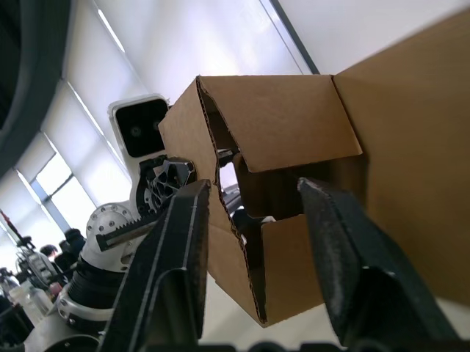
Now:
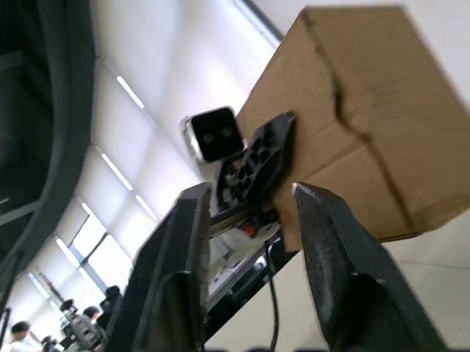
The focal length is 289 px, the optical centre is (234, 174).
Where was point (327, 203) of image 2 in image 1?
on the gripper
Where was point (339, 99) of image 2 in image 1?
moved
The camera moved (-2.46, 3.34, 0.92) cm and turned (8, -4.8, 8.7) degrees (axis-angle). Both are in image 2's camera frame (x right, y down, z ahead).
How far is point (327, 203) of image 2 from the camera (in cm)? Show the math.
Match in image 1: it moves with the camera, so can't triangulate
Depth: about 7.6 cm
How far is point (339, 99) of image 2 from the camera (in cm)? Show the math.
Match in image 1: it moved, so can't triangulate
Depth: about 11.9 cm
